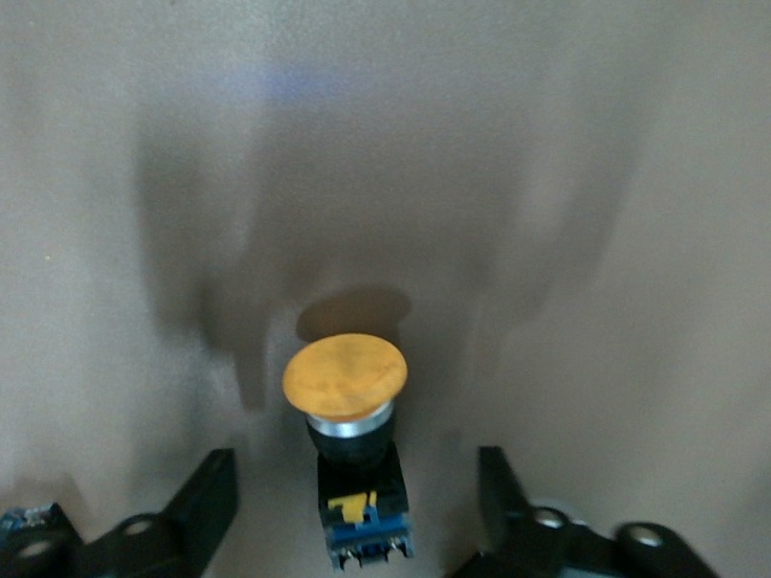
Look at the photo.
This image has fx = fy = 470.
1. Is the yellow button at (x=346, y=383) left or right of the gripper, and by how much? Reply in plain English.
The lateral move that lines the hand up with the yellow button at (x=346, y=383) is 0.2cm left.
2. Which vertical adjustment, up or down in the camera picture, aims the jaws straight at the yellow button at (x=346, y=383)? Reply in plain English.
To point right at the yellow button at (x=346, y=383), the image-frame shift for the gripper is up.
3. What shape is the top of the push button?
The top is round, like a wide mushroom cap.
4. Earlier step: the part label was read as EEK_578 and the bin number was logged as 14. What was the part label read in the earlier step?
EEK_578
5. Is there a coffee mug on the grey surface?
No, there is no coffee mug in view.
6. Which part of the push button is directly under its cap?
A silver-coloured ring is directly under the cap.
